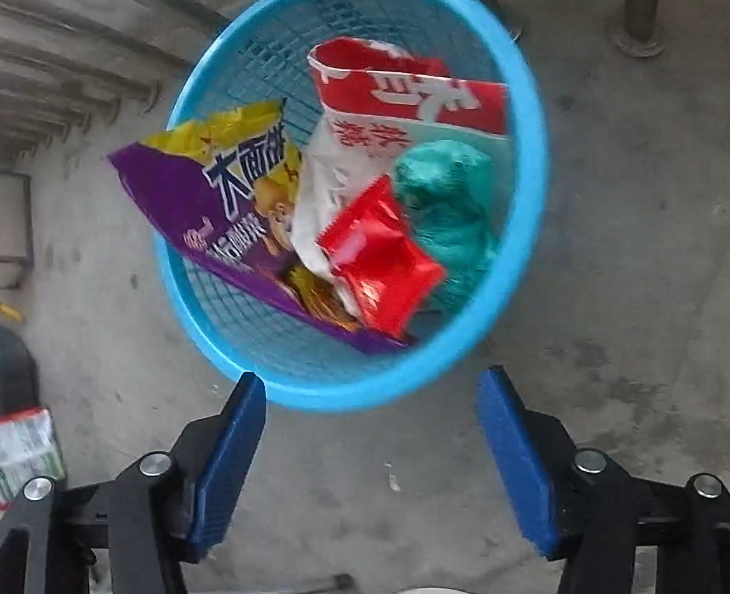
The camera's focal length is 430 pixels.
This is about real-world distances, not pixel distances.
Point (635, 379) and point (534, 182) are 261 mm apart.
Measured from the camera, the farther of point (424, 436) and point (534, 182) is point (424, 436).
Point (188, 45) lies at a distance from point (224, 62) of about 405 mm.
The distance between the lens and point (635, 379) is 321 mm.
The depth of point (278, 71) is 263 mm.
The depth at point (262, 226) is 282 mm.
